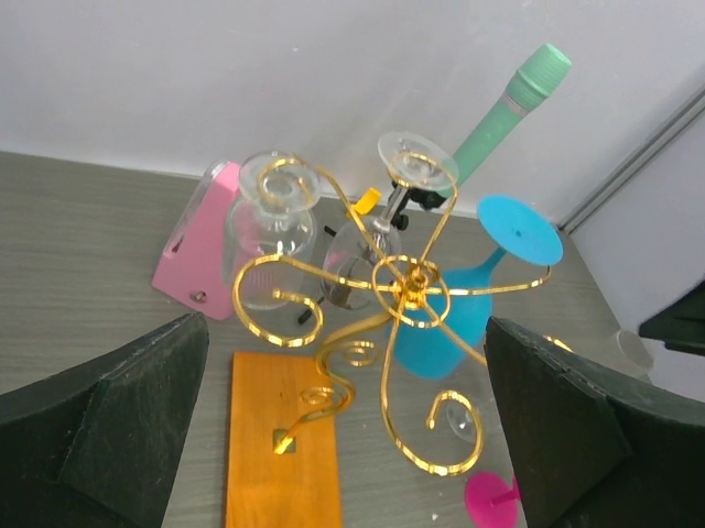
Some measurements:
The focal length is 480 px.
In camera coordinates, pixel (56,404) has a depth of 77 millimetres.
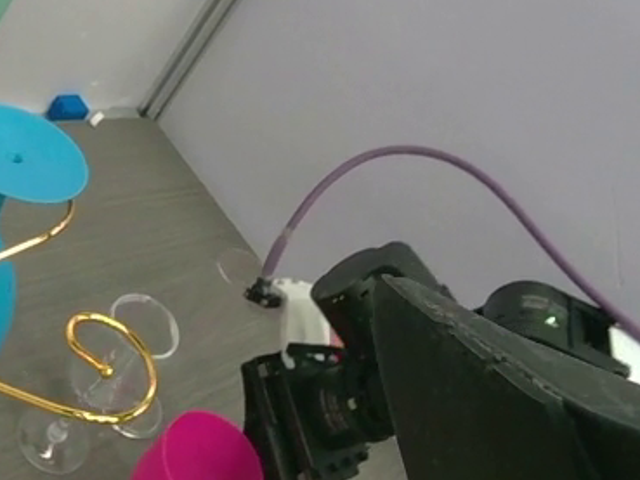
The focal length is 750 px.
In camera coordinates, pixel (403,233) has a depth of 956 millimetres.
